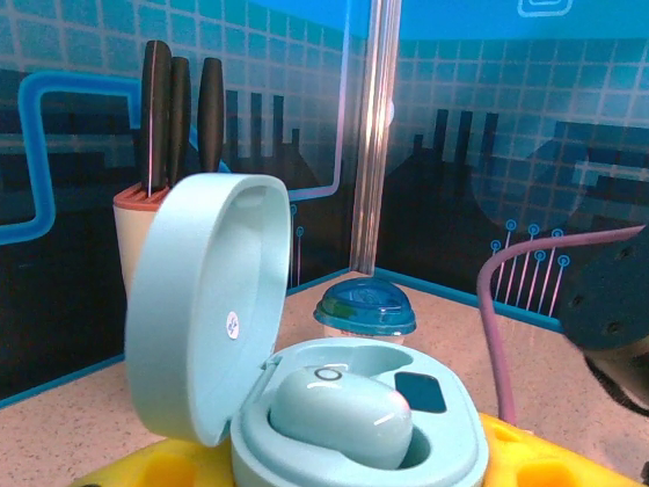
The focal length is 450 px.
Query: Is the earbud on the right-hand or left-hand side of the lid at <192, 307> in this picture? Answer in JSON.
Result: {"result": "right"}
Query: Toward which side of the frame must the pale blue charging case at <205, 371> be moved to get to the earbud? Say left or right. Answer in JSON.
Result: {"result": "right"}
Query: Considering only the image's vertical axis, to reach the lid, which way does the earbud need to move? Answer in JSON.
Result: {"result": "up"}
